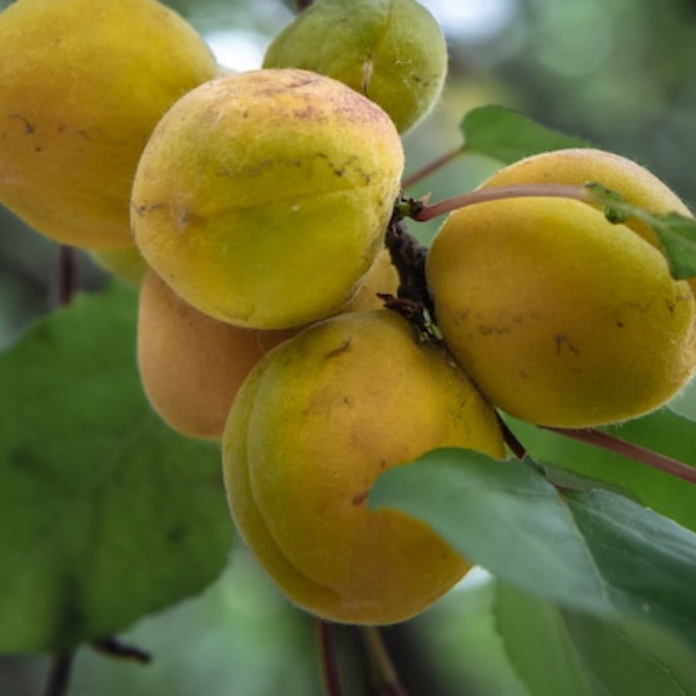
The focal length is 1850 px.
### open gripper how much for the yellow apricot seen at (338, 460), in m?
Roughly 0.042 m.

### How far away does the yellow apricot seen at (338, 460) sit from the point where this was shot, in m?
Estimated at 0.245 m.

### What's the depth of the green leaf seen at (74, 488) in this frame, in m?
It's about 0.348 m away.

